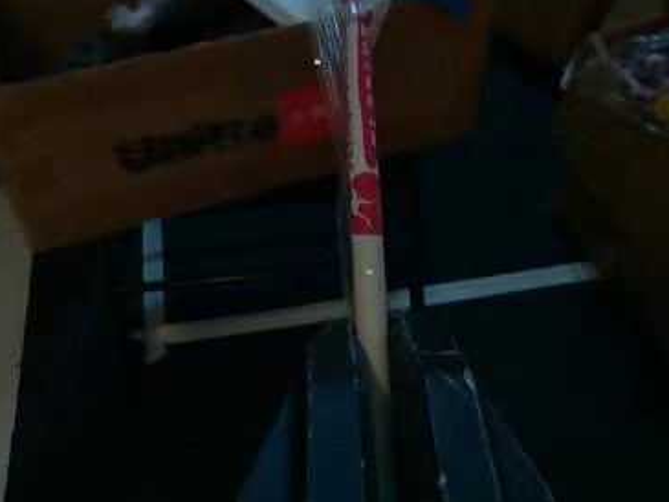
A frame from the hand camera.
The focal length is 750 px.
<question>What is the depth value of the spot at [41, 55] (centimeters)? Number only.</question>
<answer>83.5</answer>
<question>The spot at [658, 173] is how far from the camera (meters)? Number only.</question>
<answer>0.886</answer>
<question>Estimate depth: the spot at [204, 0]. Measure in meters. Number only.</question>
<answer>0.688</answer>
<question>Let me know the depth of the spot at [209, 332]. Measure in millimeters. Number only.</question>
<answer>1069</answer>
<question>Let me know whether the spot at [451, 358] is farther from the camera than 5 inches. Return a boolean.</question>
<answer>false</answer>
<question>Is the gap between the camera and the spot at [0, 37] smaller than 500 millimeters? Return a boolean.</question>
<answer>false</answer>
